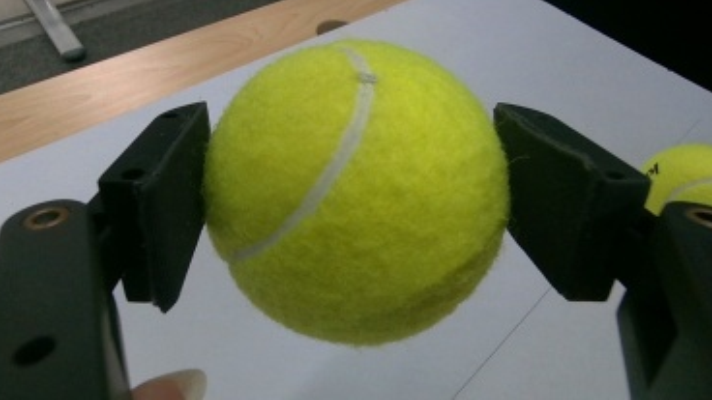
How broad is the tennis ball at x=355, y=178, in centimeters? 5.6 centimetres
